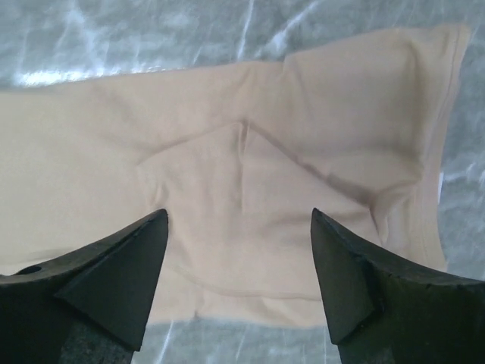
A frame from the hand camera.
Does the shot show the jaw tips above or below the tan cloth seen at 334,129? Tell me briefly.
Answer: In the shot, the jaw tips are below the tan cloth seen at 334,129.
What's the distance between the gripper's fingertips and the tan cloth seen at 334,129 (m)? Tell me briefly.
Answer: 0.141 meters, roughly.
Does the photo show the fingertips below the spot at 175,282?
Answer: No.
